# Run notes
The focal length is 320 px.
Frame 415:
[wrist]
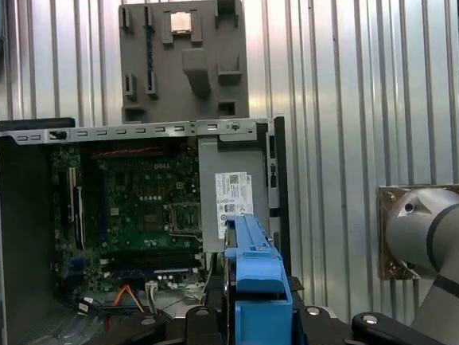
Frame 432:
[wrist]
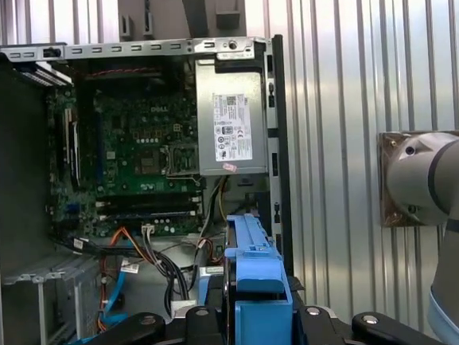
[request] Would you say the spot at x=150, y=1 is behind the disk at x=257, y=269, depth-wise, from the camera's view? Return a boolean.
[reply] True
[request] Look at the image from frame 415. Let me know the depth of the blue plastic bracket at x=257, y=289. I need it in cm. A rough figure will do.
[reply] 12 centimeters.
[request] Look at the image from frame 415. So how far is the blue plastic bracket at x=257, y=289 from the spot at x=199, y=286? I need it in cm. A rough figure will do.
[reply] 43 centimeters.
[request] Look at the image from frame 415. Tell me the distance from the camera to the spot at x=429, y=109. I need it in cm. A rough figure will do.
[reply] 54 centimeters.
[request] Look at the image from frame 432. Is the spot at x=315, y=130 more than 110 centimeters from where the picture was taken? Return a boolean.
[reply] False
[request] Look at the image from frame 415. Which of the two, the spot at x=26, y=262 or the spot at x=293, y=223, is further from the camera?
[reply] The spot at x=293, y=223.
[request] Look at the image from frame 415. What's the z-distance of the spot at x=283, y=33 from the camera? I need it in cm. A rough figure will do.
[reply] 54 centimeters.
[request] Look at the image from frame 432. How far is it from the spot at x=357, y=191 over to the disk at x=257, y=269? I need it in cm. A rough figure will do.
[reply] 46 centimeters.
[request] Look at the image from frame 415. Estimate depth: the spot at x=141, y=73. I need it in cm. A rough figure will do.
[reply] 52 centimeters.
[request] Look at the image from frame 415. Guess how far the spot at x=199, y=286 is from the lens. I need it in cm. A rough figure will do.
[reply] 52 centimeters.
